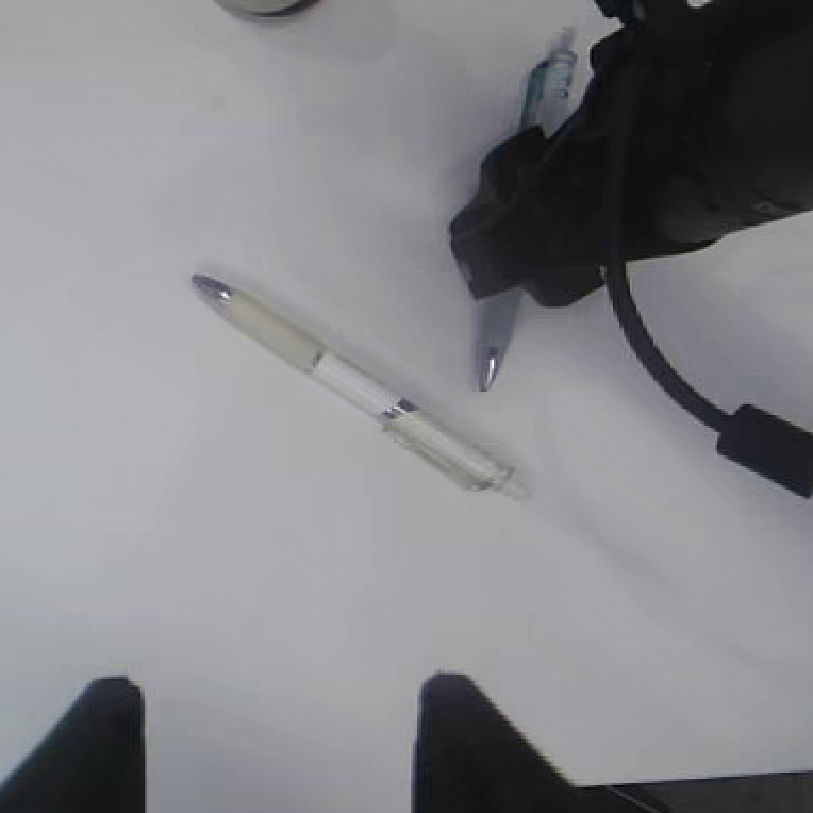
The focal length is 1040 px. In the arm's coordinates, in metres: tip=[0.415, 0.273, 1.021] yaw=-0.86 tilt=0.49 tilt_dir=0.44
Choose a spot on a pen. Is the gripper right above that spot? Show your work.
Pen: pixel (411, 426)
Spot straight below the gripper: (168, 639)
Gap right in the image ≈ 0.086 m
Gap up in the image ≈ 0.077 m
Image right, in the arm's axes = (cos(yaw), sin(yaw)) = (cos(-0.86), sin(-0.86)) = (0.652, -0.758)
Image up, in the arm's axes = (-sin(yaw), cos(yaw)) = (0.758, 0.652)
Move = gap right * image right + gap up * image up = 0.086 * (0.652, -0.758) + 0.077 * (0.758, 0.652) = (0.114, -0.015) m
Target = tip + move = (0.415, 0.273) + (0.114, -0.015) = (0.529, 0.258) m
Length of the move = sqrt(0.114^2 + (-0.015)^2) = 0.115 m
Lined up (within 0.02 m)? 0.115 >= 0.02, so no
